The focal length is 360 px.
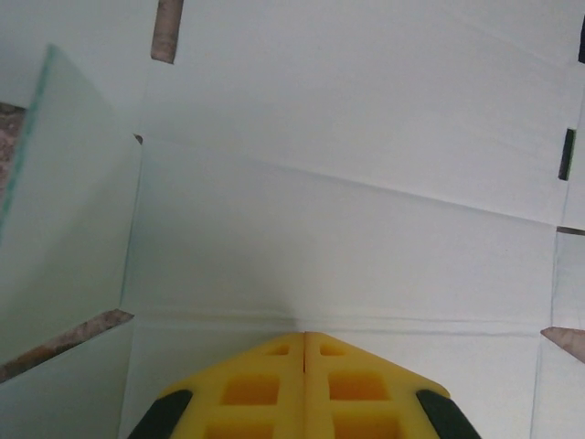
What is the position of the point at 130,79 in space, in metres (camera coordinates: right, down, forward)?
(-0.043, -0.036, 0.092)

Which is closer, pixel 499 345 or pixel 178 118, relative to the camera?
pixel 178 118

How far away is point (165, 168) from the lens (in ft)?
0.309

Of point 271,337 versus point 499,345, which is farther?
point 499,345

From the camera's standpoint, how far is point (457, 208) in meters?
0.122

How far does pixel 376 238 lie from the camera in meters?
0.112

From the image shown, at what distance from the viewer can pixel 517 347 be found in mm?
132

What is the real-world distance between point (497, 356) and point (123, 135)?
0.459 feet

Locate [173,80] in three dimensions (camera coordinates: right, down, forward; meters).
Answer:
(-0.033, -0.037, 0.095)

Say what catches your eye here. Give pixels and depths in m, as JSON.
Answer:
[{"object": "sheet", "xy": [347, 210], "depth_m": 0.109}]

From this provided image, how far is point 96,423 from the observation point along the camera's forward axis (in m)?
0.090

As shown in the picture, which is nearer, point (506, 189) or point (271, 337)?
point (271, 337)

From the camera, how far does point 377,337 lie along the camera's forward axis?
11.2cm

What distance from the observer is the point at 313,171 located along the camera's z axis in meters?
0.106

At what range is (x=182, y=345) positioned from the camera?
0.314 feet

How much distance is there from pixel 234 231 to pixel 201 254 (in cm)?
1.1

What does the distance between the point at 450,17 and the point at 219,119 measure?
8.6cm

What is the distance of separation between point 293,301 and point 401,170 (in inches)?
2.10
